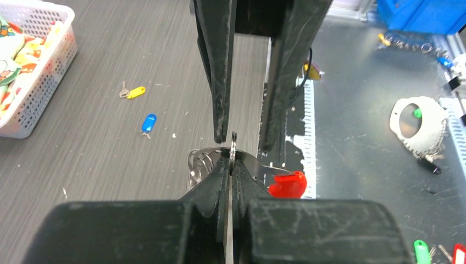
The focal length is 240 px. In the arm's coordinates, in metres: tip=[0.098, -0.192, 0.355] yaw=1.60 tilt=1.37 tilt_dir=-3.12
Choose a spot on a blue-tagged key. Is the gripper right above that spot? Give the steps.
Blue-tagged key: pixel (149, 122)
Spot straight below the gripper: (224, 228)
Error right in the picture ≈ -0.175 m
Error up in the picture ≈ 0.225 m
Picture right, in the arm's axes = (cos(yaw), sin(yaw)) = (cos(1.60), sin(1.60)) = (-0.029, 1.000)
Picture up, in the arm's axes = (-sin(yaw), cos(yaw)) = (-1.000, -0.029)
Move = error right · picture right + error up · picture up = -0.175 · (-0.029, 1.000) + 0.225 · (-1.000, -0.029) = (-0.220, -0.182) m
Target = tip + move = (0.098, -0.192) + (-0.220, -0.182) = (-0.122, -0.374) m
Distance to move = √((-0.220)² + (-0.182)²) = 0.286 m
Lined up (within 0.02 m)? 0.286 ≥ 0.02, so no
